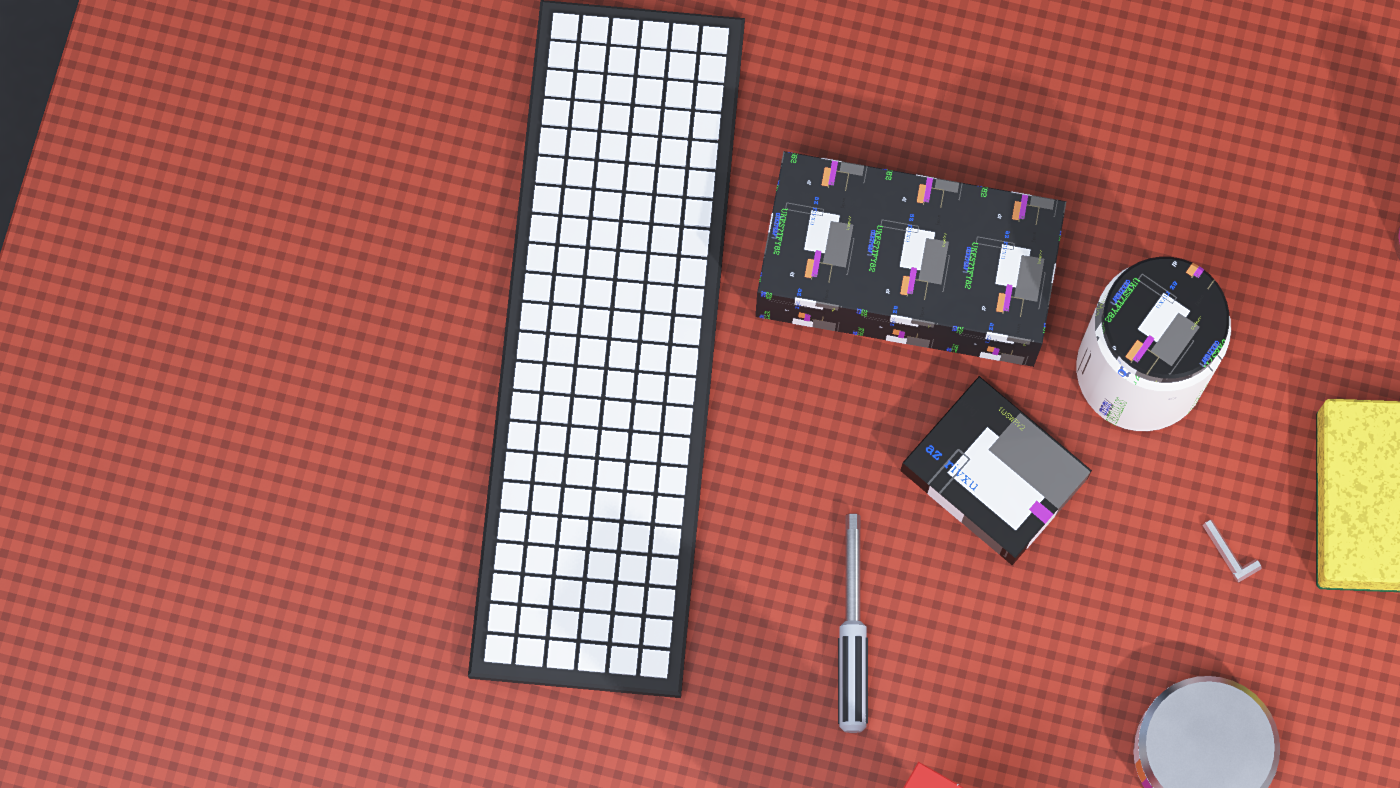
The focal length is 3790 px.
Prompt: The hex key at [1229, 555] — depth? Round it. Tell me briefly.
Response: Its depth is about 2.3 m.

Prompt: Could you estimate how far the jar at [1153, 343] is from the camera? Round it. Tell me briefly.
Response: Roughly 2.2 m from the viewpoint.

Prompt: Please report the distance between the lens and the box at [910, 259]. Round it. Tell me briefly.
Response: I'd say 2.3 m.

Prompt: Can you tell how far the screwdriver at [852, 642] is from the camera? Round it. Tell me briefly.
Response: Roughly 2.3 m from the viewpoint.

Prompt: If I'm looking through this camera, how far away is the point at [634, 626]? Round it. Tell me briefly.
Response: Looks like 2.3 m.

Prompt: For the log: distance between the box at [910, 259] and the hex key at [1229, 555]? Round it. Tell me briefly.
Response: roughly 0.3 m

